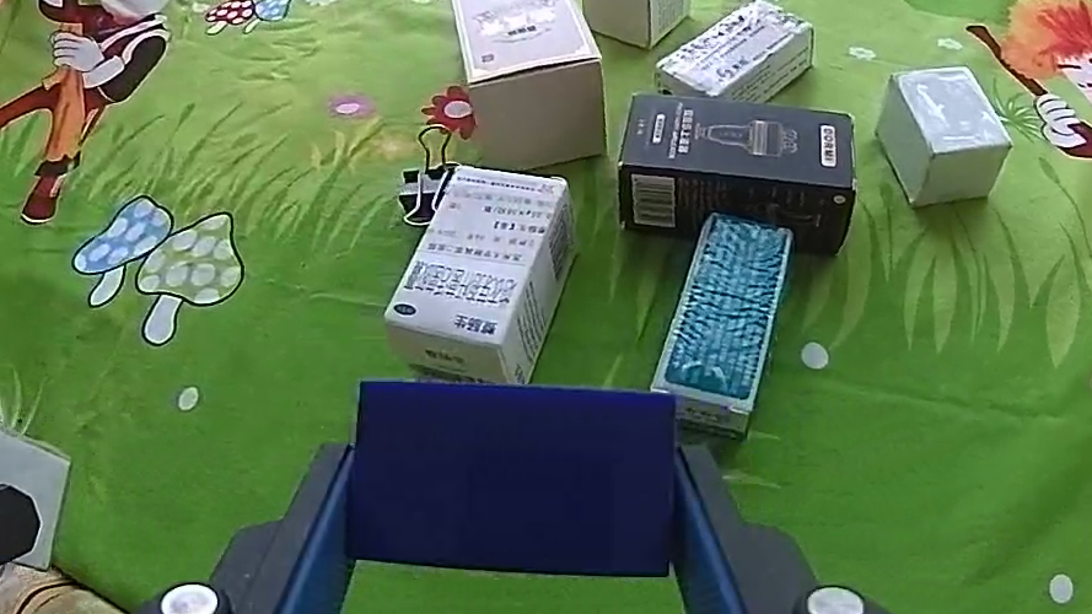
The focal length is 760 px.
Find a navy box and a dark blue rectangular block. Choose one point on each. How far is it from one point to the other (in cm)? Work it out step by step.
Navy box: pixel (690, 155), depth ~ 25.3 cm
Dark blue rectangular block: pixel (466, 477), depth ~ 10.2 cm
Gap across the image ~ 9.4 cm
Depth gap = 25.3 - 10.2 = 15.1 cm
Total distance = sqrt(gap across the image**2 + depth gap**2) = sqrt(9.4**2 + 15.1**2) = 17.8 cm
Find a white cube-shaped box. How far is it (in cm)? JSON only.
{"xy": [943, 139], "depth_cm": 25.0}
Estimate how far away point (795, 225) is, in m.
0.256
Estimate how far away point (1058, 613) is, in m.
0.174
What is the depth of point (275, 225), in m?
0.316
